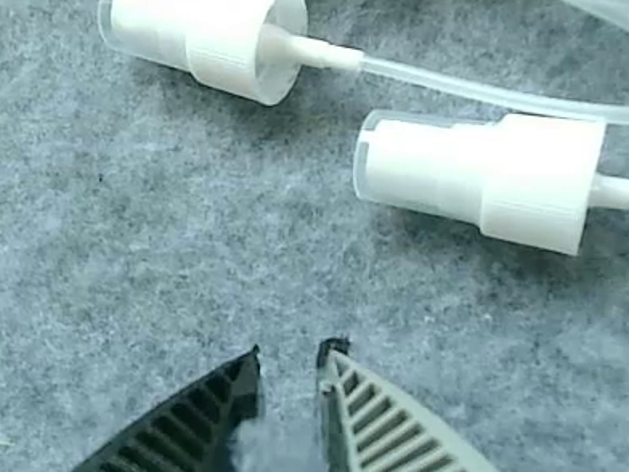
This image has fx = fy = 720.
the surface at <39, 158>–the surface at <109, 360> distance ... 5.2 centimetres
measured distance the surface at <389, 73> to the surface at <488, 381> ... 6.4 centimetres
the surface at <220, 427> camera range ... 10.9 centimetres
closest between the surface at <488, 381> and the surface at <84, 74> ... the surface at <488, 381>
